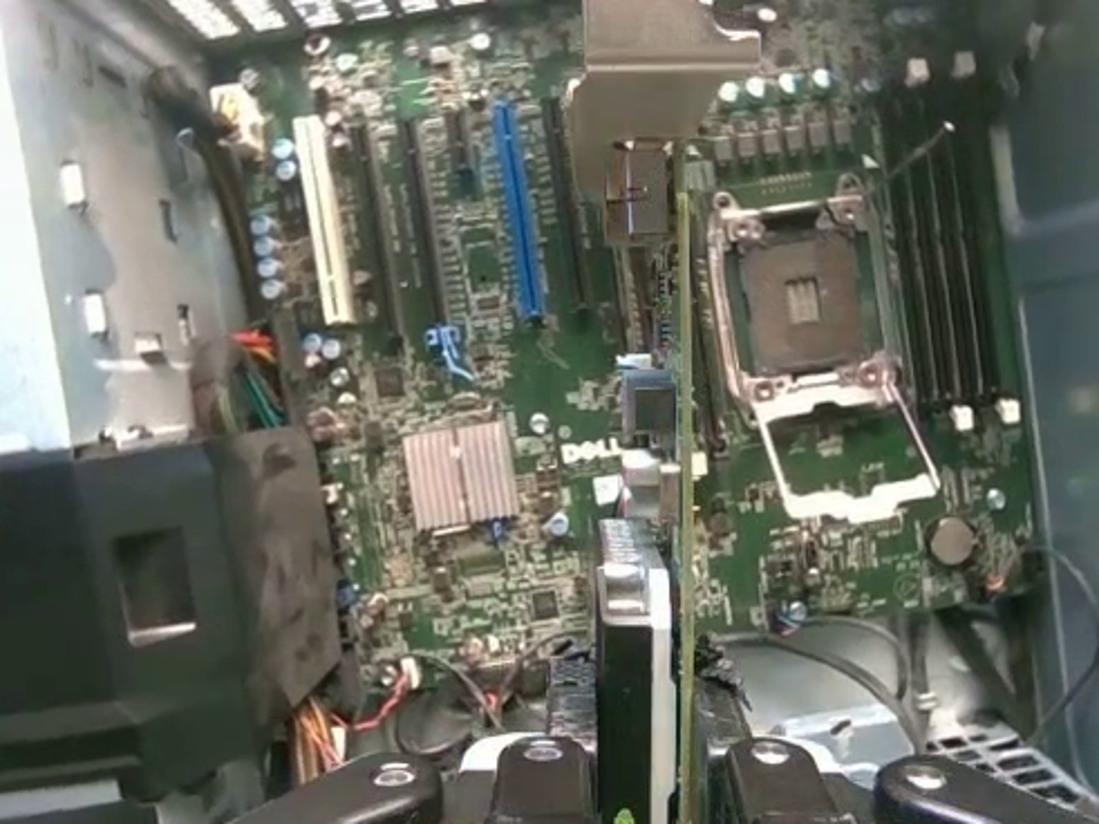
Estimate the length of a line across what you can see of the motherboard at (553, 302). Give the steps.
Physical size ≈ 30.9 cm
Edge pixels: (295, 336), (1001, 245)
Size in the image = √((1001 - 295)² + (336 - 245)²) = 712 px
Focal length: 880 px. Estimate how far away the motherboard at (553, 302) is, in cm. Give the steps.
Distance = focal length · physical size / size in the image = 880 · 30.9 / 712 = 38.2 cm
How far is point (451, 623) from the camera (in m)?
0.387
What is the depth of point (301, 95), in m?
0.375
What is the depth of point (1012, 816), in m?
0.090
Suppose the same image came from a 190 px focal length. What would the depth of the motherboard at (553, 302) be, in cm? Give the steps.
Distance = focal length · physical size / size in the image = 190 · 30.9 / 712 = 8.2 cm
